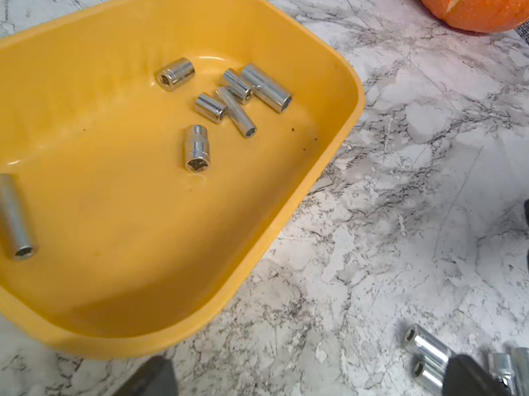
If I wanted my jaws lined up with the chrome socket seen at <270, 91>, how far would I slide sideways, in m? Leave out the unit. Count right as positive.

-0.026

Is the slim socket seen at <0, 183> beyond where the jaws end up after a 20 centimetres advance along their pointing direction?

No.

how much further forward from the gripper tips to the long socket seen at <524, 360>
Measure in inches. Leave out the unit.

3.5

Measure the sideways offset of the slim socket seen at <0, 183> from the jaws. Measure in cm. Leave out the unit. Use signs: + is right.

-15.4

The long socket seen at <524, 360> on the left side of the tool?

No.

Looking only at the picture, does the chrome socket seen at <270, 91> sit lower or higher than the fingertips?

Higher.

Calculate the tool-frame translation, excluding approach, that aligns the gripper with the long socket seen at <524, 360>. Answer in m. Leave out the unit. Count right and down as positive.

(0.147, 0.119)

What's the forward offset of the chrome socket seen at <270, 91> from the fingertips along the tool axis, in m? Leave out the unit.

0.213

